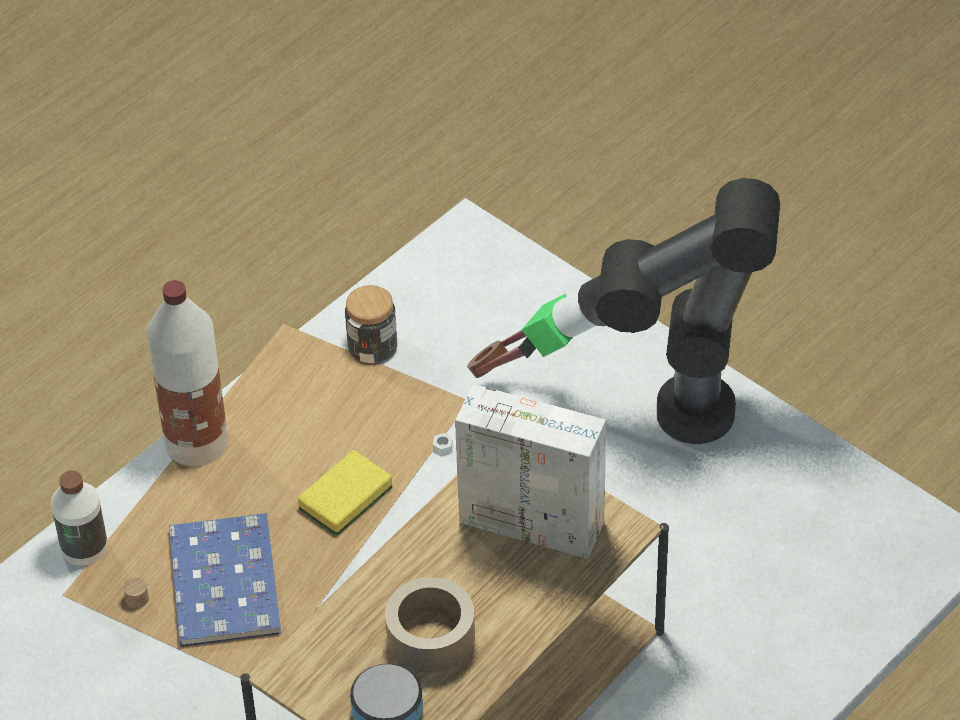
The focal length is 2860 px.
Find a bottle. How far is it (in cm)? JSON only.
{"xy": [187, 379], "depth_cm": 379.4}
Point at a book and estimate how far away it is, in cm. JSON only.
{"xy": [224, 580], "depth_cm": 377.9}
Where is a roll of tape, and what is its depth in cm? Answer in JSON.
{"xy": [426, 601], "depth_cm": 346.6}
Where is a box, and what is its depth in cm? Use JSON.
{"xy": [531, 470], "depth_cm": 344.1}
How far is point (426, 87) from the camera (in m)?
5.80
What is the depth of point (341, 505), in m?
3.84
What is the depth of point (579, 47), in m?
5.87
